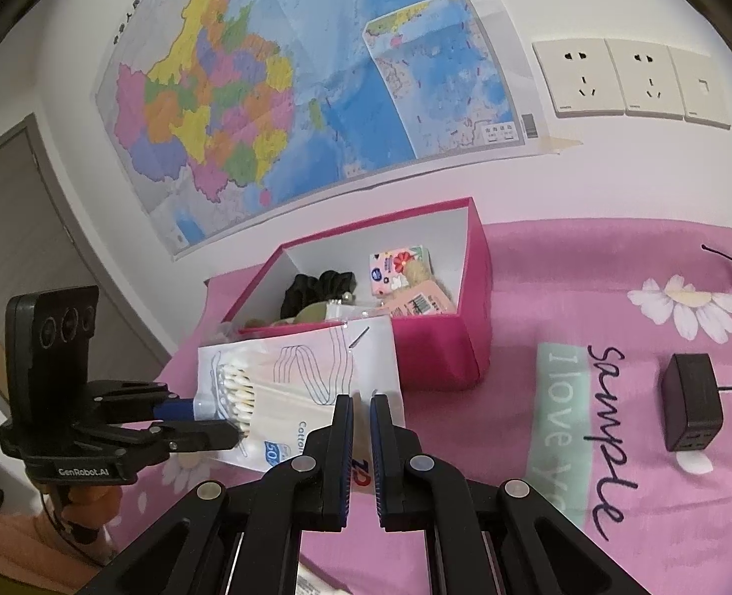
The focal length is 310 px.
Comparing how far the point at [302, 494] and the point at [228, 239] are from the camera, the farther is the point at [228, 239].
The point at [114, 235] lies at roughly 92.3 centimetres from the camera.
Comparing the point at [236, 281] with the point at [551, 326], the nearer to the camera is the point at [551, 326].
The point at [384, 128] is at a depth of 33.4 centimetres.
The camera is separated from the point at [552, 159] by 26.5 centimetres.
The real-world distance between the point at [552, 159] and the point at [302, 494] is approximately 35.9 centimetres.
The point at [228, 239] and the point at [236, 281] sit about 9.3 centimetres from each other.
